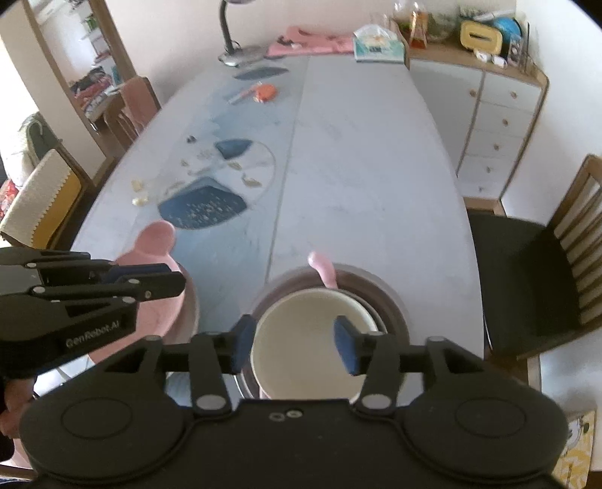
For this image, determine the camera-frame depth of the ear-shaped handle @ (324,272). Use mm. I'd say 273mm.
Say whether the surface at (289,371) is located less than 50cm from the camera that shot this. Yes.
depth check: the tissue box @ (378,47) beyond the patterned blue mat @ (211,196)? Yes.
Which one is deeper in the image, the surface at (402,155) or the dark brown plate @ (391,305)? The surface at (402,155) is farther.
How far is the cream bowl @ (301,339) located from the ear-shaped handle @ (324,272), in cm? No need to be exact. The distance is about 7cm.
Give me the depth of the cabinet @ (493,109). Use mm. Approximately 763mm.
